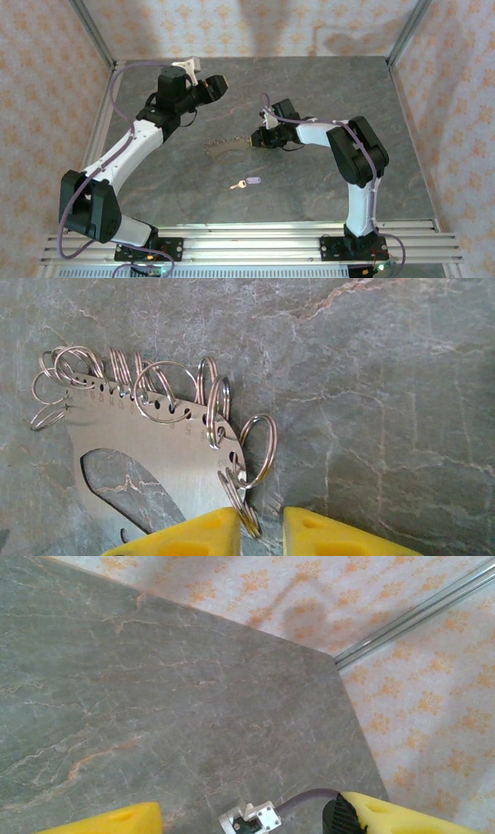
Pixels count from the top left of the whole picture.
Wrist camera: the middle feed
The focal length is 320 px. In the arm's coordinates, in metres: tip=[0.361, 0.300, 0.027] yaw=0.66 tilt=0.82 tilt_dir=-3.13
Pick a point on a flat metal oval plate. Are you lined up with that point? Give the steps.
Flat metal oval plate: at (151, 453)
Where the gripper would land if lowered vertically: (277, 515)
Error right in the image ≈ -0.066 m
Error up in the image ≈ 0.012 m
Image right, in the arm's axes = (cos(yaw), sin(yaw)) = (cos(0.66), sin(0.66)) = (0.790, 0.613)
Image up, in the arm's axes = (-sin(yaw), cos(yaw)) = (-0.613, 0.790)
Move = error right * image right + error up * image up = -0.066 * (0.790, 0.613) + 0.012 * (-0.613, 0.790) = (-0.059, -0.031) m
Goal = tip + move = (0.361, 0.300) + (-0.059, -0.031) = (0.302, 0.269) m
Distance to move = sqrt((-0.059)^2 + (-0.031)^2) = 0.067 m
Lined up (within 0.02 m)? 0.067 >= 0.02, so no
